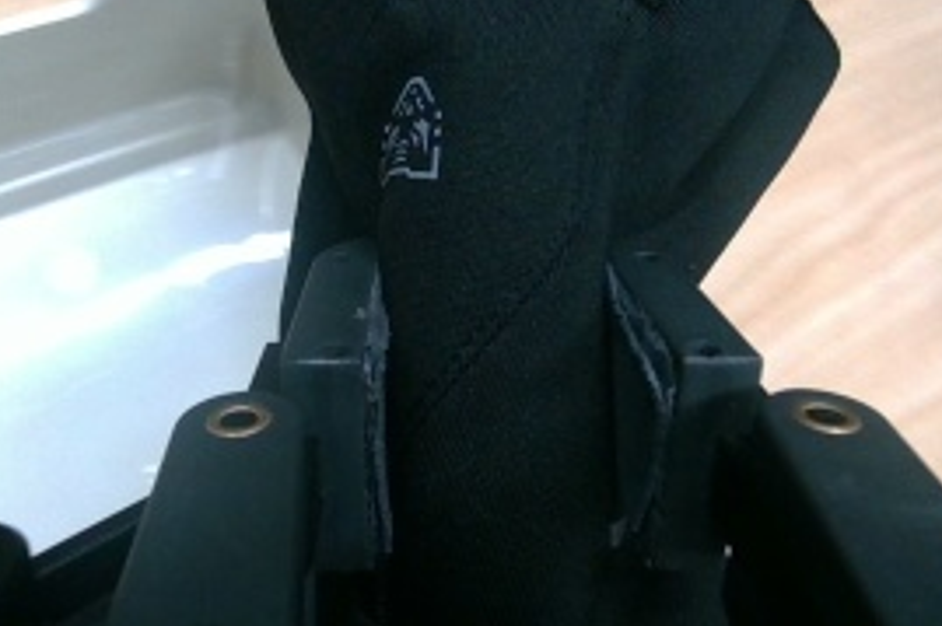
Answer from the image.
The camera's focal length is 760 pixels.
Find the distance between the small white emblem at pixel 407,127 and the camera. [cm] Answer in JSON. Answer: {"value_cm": 9.7}
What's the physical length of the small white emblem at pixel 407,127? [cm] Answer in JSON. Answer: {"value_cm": 1.3}
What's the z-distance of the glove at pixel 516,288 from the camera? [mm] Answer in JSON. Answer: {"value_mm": 94}
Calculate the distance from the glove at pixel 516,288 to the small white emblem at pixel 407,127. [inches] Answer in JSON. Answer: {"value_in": 1.0}
